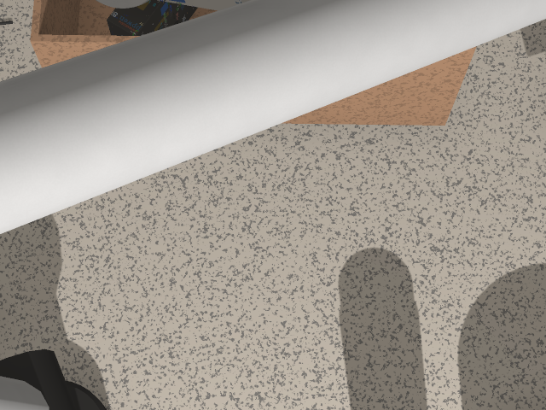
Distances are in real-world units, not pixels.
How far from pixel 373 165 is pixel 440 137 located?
0.07 metres

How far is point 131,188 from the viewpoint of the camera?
3.482 feet

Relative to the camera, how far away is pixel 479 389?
1000mm

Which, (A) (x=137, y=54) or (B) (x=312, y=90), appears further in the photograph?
(B) (x=312, y=90)

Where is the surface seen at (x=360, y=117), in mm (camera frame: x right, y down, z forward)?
(86, -86, 1068)

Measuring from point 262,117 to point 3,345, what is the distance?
585mm

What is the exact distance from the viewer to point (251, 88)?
19.45 inches

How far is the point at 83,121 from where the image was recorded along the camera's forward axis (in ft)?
1.49

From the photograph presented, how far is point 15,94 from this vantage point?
45.1 cm

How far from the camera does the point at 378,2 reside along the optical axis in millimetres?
530

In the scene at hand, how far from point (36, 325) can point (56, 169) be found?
0.59 m

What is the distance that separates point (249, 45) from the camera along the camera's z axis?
0.49 meters

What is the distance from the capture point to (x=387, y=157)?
1074 mm

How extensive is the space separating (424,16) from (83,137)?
190 mm

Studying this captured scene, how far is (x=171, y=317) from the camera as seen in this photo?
1.02 m

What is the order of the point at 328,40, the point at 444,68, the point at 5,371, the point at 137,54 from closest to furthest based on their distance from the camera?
the point at 137,54
the point at 328,40
the point at 5,371
the point at 444,68

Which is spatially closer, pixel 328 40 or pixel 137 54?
pixel 137 54

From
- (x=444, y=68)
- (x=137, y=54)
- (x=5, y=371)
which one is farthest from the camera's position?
(x=444, y=68)

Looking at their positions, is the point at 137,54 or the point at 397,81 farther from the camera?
the point at 397,81

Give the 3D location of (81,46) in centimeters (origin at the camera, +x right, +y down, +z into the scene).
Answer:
(-16.4, -13.6, 93.1)

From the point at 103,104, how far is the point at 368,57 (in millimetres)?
140

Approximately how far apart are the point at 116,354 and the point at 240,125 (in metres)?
0.55

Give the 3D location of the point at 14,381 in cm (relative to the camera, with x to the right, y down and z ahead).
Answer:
(-18.9, 12.9, 79.6)
